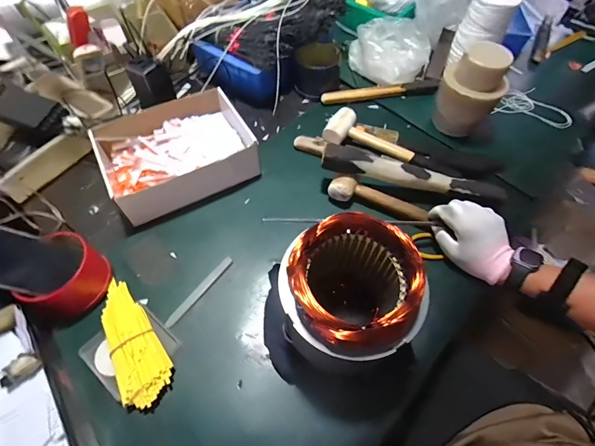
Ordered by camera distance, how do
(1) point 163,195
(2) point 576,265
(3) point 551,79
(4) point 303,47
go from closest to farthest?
(2) point 576,265 < (1) point 163,195 < (4) point 303,47 < (3) point 551,79

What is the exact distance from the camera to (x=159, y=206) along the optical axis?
0.545 meters

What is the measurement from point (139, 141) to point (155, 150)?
0.114ft

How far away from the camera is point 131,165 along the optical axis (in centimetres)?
56.9

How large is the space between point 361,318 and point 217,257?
241 millimetres

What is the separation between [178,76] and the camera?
795 mm

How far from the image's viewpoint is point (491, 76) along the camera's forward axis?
590 mm

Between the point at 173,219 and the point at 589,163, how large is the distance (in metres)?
1.317

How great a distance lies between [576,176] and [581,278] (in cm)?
71.6

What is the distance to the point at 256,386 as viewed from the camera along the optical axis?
43.4cm

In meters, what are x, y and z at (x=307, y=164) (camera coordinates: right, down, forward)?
(0.019, -0.112, 0.629)

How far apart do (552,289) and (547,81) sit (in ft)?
2.429

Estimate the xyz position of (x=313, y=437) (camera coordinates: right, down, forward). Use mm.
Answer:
(20, 270, 416)

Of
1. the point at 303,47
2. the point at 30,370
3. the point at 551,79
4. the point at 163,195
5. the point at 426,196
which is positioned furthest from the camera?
the point at 551,79

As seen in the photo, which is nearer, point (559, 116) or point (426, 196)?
point (426, 196)

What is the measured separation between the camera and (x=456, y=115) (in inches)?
25.02

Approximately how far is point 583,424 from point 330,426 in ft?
1.147

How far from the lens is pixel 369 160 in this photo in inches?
21.55

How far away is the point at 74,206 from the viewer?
583mm

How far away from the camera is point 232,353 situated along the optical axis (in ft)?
1.489

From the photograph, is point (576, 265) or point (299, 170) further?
point (299, 170)

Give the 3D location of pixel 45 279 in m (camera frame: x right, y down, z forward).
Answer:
(-0.346, 0.078, 0.454)

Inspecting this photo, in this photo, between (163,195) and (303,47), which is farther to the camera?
(303,47)
